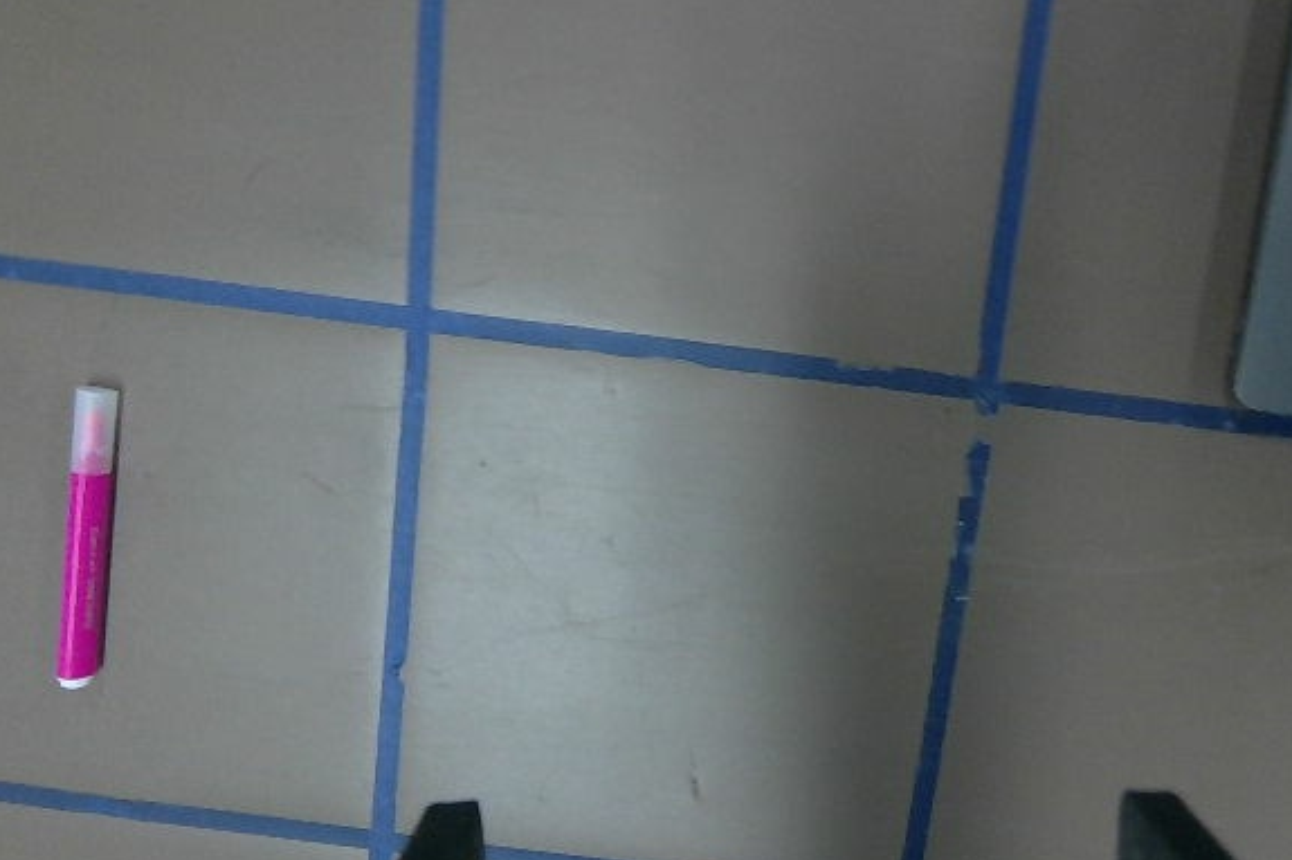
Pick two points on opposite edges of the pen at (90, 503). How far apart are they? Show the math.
Actual size ≈ 13.4 cm
Edges: (79, 686), (98, 386)
Apparent size = √((98 − 79)² + (686 − 386)²) = 301 px
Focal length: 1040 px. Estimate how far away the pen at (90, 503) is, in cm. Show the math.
Depth = focal length × actual size ÷ apparent size = 1040 × 13.4 ÷ 301 = 46.3 cm
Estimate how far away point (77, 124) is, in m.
0.425
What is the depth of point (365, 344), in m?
0.439
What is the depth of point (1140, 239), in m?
0.431
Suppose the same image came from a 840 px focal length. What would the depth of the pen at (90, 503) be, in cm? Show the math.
Depth = focal length × actual size ÷ apparent size = 840 × 13.4 ÷ 301 = 37.4 cm
